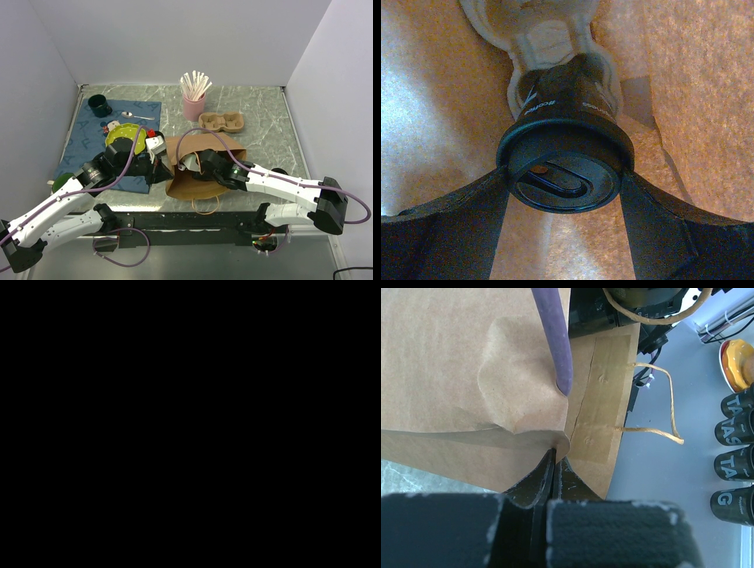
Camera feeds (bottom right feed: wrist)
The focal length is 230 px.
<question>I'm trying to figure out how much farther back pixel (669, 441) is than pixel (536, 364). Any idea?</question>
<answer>approx. 39.2 cm</answer>
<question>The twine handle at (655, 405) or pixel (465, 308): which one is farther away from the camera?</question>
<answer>the twine handle at (655, 405)</answer>
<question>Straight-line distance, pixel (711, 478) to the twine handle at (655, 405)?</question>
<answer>approx. 22.5 cm</answer>
